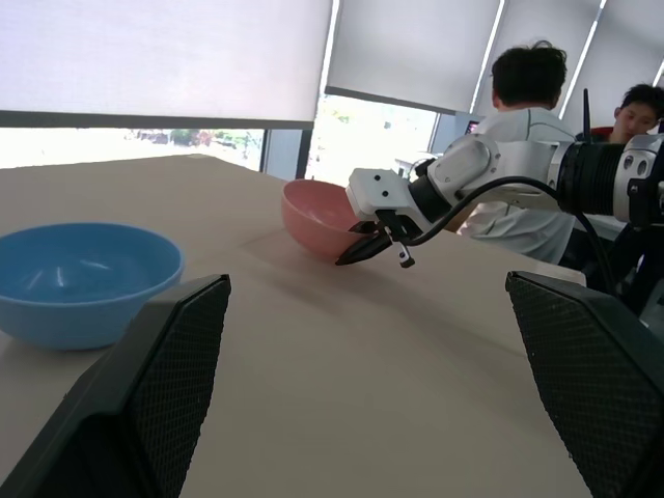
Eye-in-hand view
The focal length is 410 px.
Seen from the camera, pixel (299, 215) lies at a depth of 43.6 centimeters.
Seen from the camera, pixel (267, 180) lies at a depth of 78.4 centimeters.
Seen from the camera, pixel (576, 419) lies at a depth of 7.5 centimeters.
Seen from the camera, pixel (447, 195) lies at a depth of 38.7 centimeters.
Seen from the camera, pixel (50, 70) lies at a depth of 73.3 centimeters.
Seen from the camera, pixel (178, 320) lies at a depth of 7.3 centimeters.
